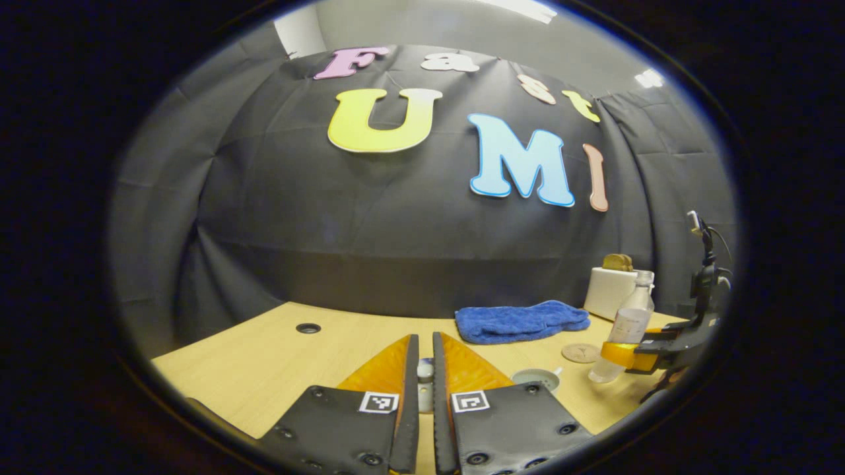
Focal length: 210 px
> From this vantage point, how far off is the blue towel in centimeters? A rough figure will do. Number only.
41
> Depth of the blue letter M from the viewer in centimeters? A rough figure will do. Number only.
55
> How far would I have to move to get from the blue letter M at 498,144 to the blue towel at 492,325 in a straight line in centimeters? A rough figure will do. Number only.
57
